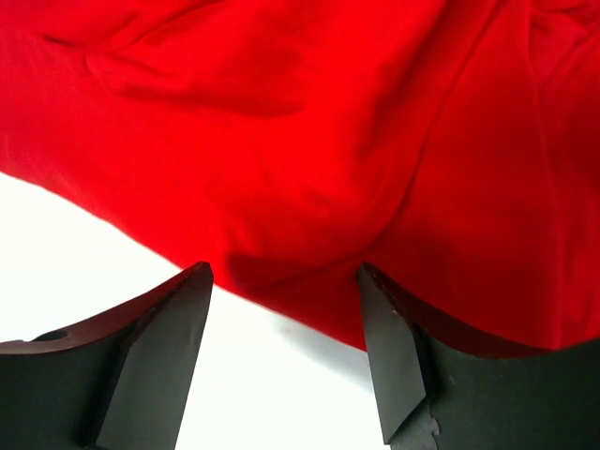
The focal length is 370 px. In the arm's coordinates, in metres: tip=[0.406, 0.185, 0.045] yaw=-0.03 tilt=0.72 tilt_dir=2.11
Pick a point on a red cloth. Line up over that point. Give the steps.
Red cloth: at (286, 142)
Where the gripper would land: (295, 263)
Gap right in the image ≈ -0.008 m
Gap up in the image ≈ 0.050 m
Image right, in the arm's axes = (cos(yaw), sin(yaw)) = (cos(-0.03), sin(-0.03)) = (1.000, -0.030)
Image up, in the arm's axes = (-sin(yaw), cos(yaw)) = (0.030, 1.000)
Move = gap right × image right + gap up × image up = -0.008 × (1.000, -0.030) + 0.050 × (0.030, 1.000) = (-0.007, 0.050) m
Target = tip + move = (0.406, 0.185) + (-0.007, 0.050) = (0.399, 0.235) m
Distance to move = √((-0.007)² + 0.050²) = 0.050 m
Lined up already (within 0.02 m)? 0.050 ≥ 0.02, so no
